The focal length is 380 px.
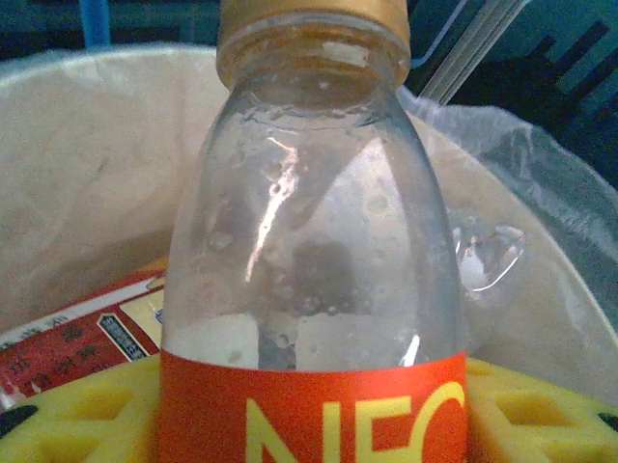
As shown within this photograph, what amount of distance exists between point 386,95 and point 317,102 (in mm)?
16

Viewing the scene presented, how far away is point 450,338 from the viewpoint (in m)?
0.06

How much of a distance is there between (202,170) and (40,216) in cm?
12.6

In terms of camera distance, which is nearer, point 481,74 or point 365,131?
point 365,131

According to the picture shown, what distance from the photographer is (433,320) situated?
0.203 ft

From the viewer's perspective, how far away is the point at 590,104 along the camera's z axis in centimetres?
52.2

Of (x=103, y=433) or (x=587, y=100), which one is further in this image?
(x=587, y=100)

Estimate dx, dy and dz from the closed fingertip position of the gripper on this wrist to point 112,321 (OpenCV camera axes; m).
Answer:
(-0.080, 0.002, 0.057)

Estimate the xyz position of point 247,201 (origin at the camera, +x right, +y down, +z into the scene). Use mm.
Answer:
(-11, -5, 66)

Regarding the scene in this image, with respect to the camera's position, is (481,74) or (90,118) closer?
(90,118)

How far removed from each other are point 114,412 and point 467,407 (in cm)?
6.5

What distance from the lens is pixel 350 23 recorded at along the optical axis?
7.0 centimetres

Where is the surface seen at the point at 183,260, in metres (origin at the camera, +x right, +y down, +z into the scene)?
(-0.023, 0.005, 0.068)

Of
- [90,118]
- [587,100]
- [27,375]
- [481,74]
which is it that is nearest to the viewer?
[27,375]

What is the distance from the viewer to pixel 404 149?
0.07 m

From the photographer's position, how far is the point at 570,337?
161 mm

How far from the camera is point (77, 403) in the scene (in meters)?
0.07

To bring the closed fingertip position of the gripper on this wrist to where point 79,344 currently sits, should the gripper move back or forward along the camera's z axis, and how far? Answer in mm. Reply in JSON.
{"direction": "forward", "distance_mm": 46}

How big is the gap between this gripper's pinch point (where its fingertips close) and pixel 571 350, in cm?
13.1

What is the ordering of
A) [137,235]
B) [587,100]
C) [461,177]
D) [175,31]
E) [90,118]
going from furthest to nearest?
1. [587,100]
2. [175,31]
3. [137,235]
4. [461,177]
5. [90,118]

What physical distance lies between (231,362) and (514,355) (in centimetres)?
17.8

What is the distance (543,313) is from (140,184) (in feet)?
0.69

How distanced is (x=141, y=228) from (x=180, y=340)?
0.18m

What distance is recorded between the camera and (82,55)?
0.13 meters

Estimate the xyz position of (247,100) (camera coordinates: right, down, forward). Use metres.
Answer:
(-0.012, -0.026, 0.076)

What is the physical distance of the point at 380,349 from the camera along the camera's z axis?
5.5 centimetres

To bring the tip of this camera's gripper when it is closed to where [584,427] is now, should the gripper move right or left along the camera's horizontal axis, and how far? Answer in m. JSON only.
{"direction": "right", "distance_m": 0.042}
